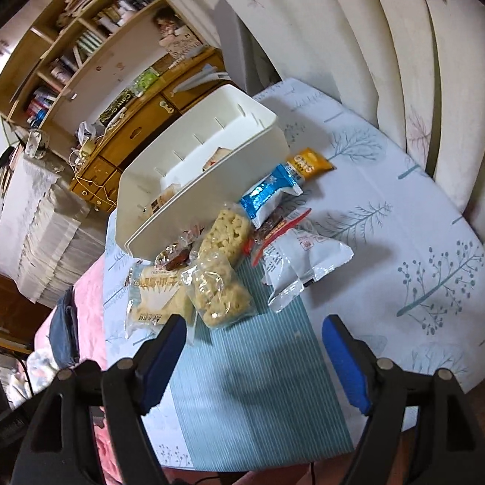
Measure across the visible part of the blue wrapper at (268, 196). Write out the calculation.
True size ≈ 7.9 cm
Edges: (247, 214), (295, 175)
Size in pixels = √((295 - 247)² + (214 - 175)²) = 62 px
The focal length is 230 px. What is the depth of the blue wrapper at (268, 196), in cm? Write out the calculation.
Depth = focal length × true size / size in pixels = 230 × 7.9 / 62 = 29.3 cm
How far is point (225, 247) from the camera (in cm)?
29.3
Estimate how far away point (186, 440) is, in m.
0.24
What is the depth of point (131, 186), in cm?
45.1
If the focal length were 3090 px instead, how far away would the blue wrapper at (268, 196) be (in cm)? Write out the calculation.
Depth = focal length × true size / size in pixels = 3090 × 7.9 / 62 = 393.7 cm
